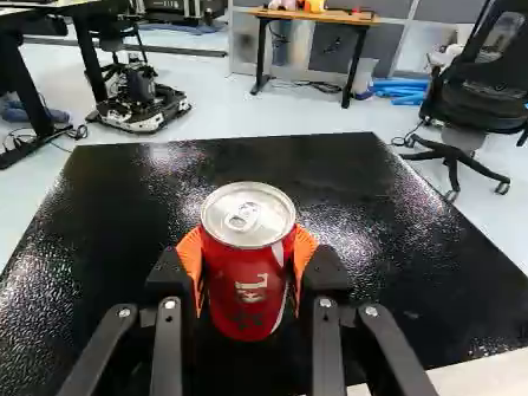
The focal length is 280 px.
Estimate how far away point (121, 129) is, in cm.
210.0
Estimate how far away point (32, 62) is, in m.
3.368
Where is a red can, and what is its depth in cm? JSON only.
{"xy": [248, 218], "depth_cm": 16.2}
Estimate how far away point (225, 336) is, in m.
0.207
